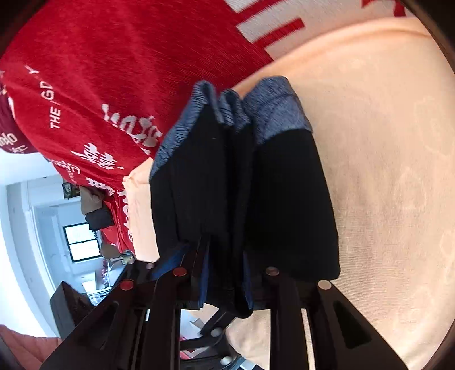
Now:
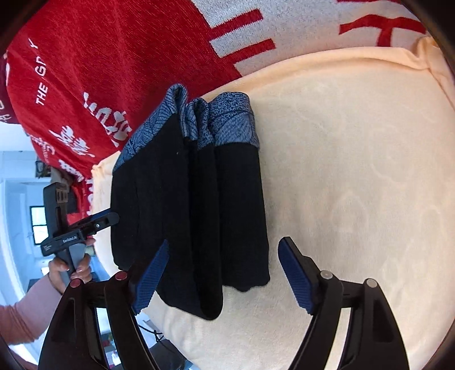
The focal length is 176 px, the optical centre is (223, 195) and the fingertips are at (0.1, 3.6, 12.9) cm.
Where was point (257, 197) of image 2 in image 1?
[319, 185]
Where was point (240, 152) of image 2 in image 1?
[296, 138]
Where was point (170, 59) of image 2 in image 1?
[195, 52]
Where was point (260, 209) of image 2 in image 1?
[324, 196]
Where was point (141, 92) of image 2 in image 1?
[168, 92]
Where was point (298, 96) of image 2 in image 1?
[337, 74]
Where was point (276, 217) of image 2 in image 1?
[342, 203]
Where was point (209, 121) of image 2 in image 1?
[253, 110]
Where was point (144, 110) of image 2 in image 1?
[173, 110]
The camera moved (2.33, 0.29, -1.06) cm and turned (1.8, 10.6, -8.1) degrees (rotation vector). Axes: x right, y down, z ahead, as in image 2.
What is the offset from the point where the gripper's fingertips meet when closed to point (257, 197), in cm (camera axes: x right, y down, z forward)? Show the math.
In image 1: (319, 185)
Lens distortion: too large to triangulate
Depth by eye ≈ 13.0 cm
Right of the camera = (x − centre x) × depth ÷ focal length = (257 − 223) × 13.0 ÷ 176 = 2.5 cm
Down from the camera = (y − centre y) × depth ÷ focal length = (197 − 195) × 13.0 ÷ 176 = 0.1 cm
From the fingertips = (right, down, depth) − fingertips = (2.5, 0.1, 13.0) − (0.1, 3.6, 12.9) = (2.4, -3.5, 0.1) cm
Is that point where the fingertips would close? no
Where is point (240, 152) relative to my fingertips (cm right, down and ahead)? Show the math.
In image 1: (296, 138)
Lens distortion: too large to triangulate
Depth by eye ≈ 13.2 cm
Right of the camera = (x − centre x) × depth ÷ focal length = (240 − 223) × 13.2 ÷ 176 = 1.3 cm
Down from the camera = (y − centre y) × depth ÷ focal length = (152 − 195) × 13.2 ÷ 176 = -3.2 cm
From the fingertips = (right, down, depth) − fingertips = (1.3, -3.2, 13.2) − (0.1, 3.6, 12.9) = (1.2, -6.8, 0.3) cm
Is that point where the fingertips would close? no
